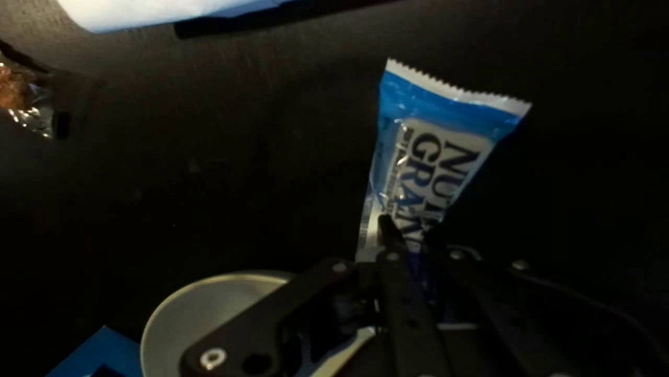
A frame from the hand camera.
**Distance of the spot at pixel x=28, y=18 relative to the spot at pixel x=274, y=61, in mm?**
Around 152 millimeters

**The spot at pixel x=346, y=231 or the spot at pixel x=578, y=100, farther from camera?**
The spot at pixel x=346, y=231

**Need depth of the spot at pixel x=32, y=66 from the camera. (Unit: mm)**
Around 237 millimeters

**Between the spot at pixel x=305, y=93 and the spot at pixel x=346, y=231, how far is it, in mm?**
Around 86 millimeters

**how far away is the spot at pixel x=274, y=61 from the camera in this shot
(Unit: mm)**
Around 208 millimeters

